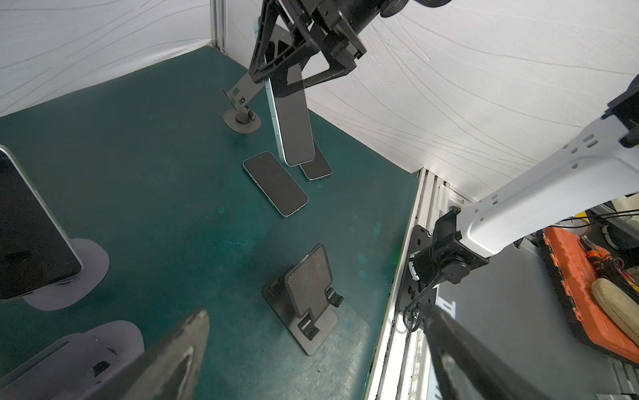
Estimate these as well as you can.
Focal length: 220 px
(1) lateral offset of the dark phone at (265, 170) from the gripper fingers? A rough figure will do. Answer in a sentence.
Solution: Compared with the fingertips, the dark phone at (265, 170) sits off to the side by 0.11 m to the left.
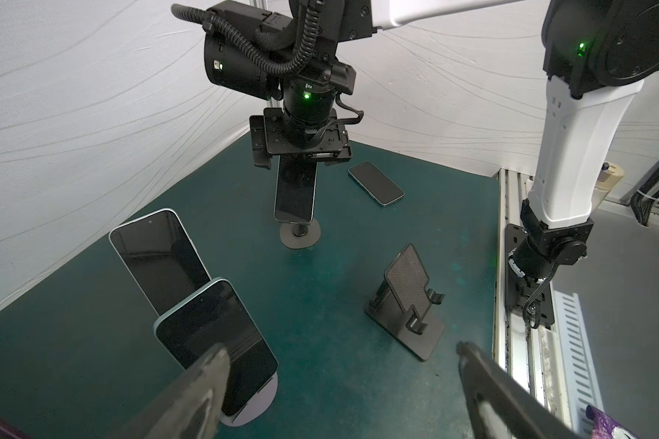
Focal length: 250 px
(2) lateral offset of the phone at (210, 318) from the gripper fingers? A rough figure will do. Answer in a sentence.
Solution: Compared with the fingertips, the phone at (210, 318) sits off to the side by 0.13 m to the left.
